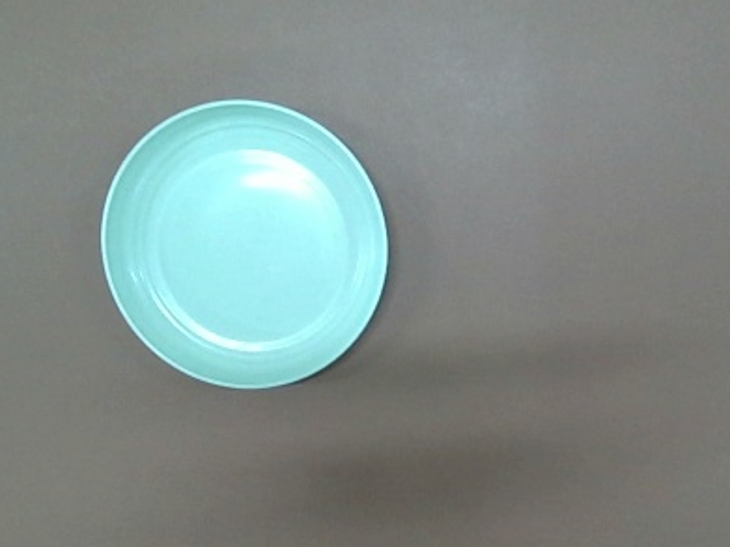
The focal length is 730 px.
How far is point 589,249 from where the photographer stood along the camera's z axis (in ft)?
1.691

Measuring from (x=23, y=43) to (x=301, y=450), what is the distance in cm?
34.7

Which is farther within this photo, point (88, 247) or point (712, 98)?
point (88, 247)

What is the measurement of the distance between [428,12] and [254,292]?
0.749 feet

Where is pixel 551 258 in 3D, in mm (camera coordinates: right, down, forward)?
(135, -10, 518)

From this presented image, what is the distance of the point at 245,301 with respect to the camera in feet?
1.740

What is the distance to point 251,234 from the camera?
527mm

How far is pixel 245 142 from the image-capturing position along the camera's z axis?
521 millimetres

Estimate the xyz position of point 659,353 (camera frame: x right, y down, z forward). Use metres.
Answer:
(0.218, 0.059, 0.517)

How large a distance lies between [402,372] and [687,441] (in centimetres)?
22.3

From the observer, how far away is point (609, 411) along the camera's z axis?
0.524 meters

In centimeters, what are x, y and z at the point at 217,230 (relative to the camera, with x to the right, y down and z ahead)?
(-10.4, -2.9, 52.9)

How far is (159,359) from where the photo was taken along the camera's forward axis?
54.6 centimetres

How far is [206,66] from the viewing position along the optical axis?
52.6 centimetres

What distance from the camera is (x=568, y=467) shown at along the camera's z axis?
0.529 metres

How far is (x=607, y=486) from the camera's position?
0.528m

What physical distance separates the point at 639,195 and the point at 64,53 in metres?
0.414

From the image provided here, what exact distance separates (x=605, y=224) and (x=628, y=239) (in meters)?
0.020

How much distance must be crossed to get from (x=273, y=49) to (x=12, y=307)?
269mm

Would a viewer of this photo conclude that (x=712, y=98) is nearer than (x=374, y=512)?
Yes
